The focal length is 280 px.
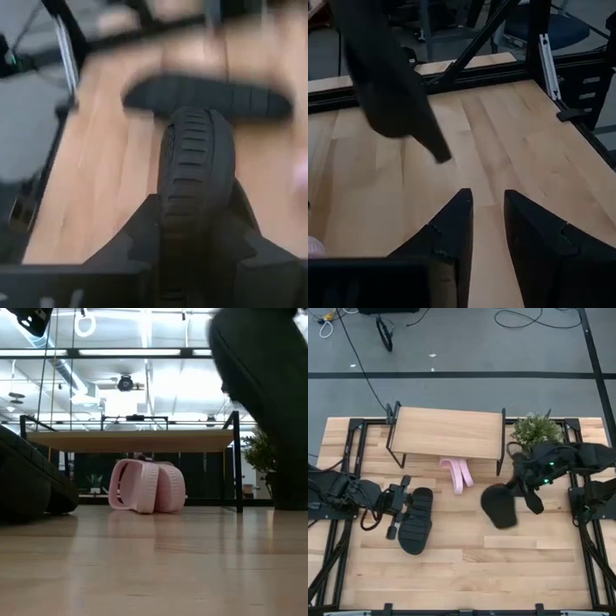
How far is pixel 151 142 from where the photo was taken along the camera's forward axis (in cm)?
48.4

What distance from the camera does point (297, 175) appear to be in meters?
0.296

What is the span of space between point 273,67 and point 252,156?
0.614 feet

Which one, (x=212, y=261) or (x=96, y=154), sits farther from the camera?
(x=96, y=154)

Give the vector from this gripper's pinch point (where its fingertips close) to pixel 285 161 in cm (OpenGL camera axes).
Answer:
(17.2, 0.9, -27.5)

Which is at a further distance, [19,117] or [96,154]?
[19,117]

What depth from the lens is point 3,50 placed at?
27.91 inches

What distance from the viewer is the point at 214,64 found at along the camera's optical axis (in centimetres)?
54.2

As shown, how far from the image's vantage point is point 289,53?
0.493 metres

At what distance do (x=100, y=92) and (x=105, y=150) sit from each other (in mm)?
168

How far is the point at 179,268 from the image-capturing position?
8.1 centimetres

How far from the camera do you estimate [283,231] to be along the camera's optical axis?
0.335 metres

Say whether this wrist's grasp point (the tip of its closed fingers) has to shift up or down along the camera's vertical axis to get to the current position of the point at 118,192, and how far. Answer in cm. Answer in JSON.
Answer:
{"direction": "down", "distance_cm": 4.2}

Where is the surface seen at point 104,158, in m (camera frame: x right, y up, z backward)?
(-0.090, -0.009, -0.499)

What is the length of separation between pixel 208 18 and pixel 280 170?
395 millimetres

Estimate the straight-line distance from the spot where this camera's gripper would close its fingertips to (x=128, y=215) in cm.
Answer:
32.0

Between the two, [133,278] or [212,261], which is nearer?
[133,278]

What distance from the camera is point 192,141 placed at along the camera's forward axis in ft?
0.297

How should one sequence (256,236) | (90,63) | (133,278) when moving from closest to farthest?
(133,278), (256,236), (90,63)

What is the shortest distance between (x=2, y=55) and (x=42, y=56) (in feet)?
0.328

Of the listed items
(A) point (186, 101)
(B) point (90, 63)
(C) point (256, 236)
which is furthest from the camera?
(B) point (90, 63)

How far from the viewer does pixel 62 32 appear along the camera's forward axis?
2.046ft

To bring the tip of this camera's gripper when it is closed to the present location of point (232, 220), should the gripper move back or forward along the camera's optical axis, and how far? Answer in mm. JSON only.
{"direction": "back", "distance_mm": 28}

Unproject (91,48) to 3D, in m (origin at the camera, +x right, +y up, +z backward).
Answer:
(-0.157, 0.268, -0.704)

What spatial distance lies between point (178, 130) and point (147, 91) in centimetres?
34.6

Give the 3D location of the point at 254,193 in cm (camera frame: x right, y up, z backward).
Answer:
(13.5, -5.3, -37.3)

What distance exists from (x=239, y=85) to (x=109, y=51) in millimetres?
397
